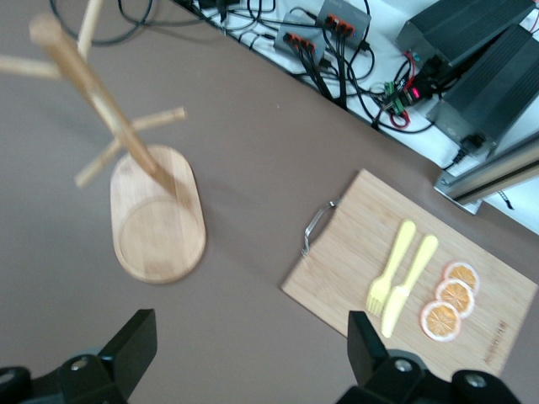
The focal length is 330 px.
The arm's lateral step to align the jaws with the wooden cutting board seen at column 330, row 279 is 3.8 inches to the right.
From the lens, the wooden cutting board seen at column 330, row 279 is about 19.4 inches away.
